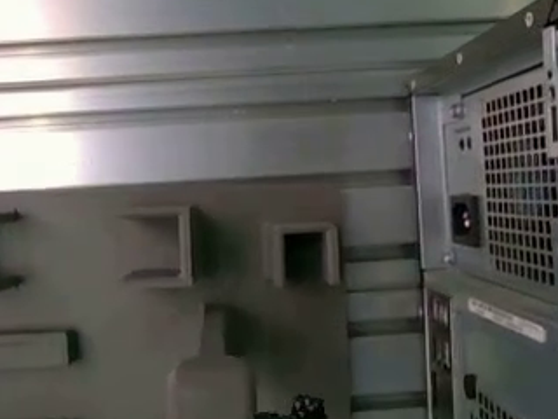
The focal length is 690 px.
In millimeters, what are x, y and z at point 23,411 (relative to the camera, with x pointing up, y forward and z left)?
(-104, 355, 132)

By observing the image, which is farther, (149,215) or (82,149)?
(82,149)

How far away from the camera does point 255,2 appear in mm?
366

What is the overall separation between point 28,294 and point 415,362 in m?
0.207

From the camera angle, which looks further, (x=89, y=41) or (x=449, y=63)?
(x=89, y=41)

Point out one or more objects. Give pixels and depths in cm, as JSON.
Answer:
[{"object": "tray", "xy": [103, 391], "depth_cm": 35.8}]

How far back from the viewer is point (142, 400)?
0.360m

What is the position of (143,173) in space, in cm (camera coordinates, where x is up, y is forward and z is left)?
(1.9, 36.3, 7.2)

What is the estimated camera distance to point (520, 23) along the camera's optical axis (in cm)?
23.1

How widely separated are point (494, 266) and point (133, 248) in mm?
176

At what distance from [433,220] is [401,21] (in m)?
0.108

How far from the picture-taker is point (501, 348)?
269 millimetres

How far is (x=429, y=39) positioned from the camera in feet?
1.232

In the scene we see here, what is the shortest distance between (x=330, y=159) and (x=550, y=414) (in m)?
0.179

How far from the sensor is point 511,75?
10.81 inches

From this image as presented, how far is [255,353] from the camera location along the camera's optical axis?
36.5 centimetres

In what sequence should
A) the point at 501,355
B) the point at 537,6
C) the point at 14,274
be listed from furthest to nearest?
1. the point at 14,274
2. the point at 501,355
3. the point at 537,6

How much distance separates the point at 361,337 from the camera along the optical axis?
37.7cm
